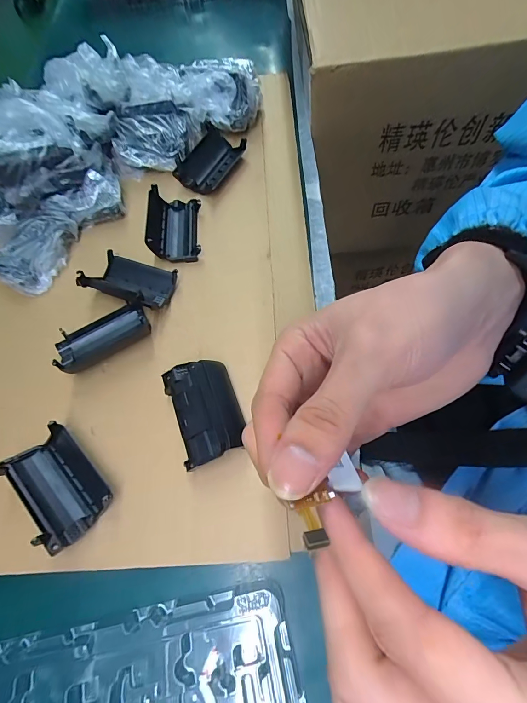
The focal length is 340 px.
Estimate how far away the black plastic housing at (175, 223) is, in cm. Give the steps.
Edge pixels: (156, 185), (157, 257)
Physical size ≈ 6.7 cm
Size in pixels = √((157 - 156)² + (257 - 185)²) = 72 px
Depth = focal length · physical size / size in pixels = 340 · 6.7 / 72 = 31.6 cm
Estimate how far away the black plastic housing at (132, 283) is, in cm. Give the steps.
Edge pixels: (78, 271), (170, 300)
Physical size ≈ 8.3 cm
Size in pixels = √((170 - 78)² + (300 - 271)²) = 96 px
Depth = focal length · physical size / size in pixels = 340 · 8.3 / 96 = 29.4 cm
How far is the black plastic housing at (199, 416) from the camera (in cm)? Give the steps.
Edge pixels: (189, 362), (215, 459)
Physical size ≈ 7.2 cm
Size in pixels = √((215 - 189)² + (459 - 362)²) = 100 px
Depth = focal length · physical size / size in pixels = 340 · 7.2 / 100 = 24.5 cm
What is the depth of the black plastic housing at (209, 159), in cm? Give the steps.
Edge pixels: (244, 138), (203, 195)
Physical size ≈ 7.3 cm
Size in pixels = √((244 - 203)² + (195 - 138)²) = 70 px
Depth = focal length · physical size / size in pixels = 340 · 7.3 / 70 = 35.5 cm
